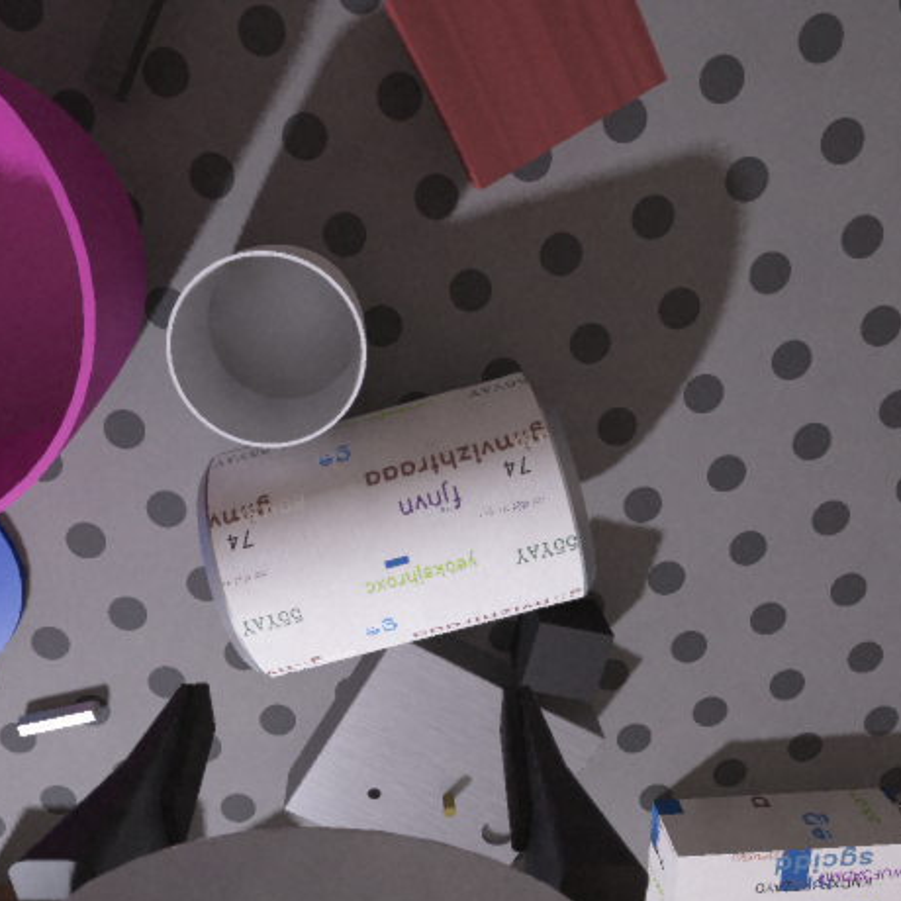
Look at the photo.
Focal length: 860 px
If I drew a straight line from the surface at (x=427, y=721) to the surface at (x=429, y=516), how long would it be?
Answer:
11 cm.
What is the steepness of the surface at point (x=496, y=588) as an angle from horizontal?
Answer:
22 degrees.
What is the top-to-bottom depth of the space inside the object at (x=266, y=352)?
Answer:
5 cm.
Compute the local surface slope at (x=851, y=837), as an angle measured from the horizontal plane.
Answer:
88 degrees.
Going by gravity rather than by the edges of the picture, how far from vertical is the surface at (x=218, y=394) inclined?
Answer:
2 degrees.
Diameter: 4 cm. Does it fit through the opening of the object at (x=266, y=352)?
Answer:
Yes.
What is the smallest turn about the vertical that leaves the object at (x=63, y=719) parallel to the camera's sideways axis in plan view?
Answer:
12 degrees.
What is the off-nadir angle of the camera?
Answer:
18 degrees.
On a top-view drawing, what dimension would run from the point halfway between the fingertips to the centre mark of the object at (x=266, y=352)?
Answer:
5 cm.
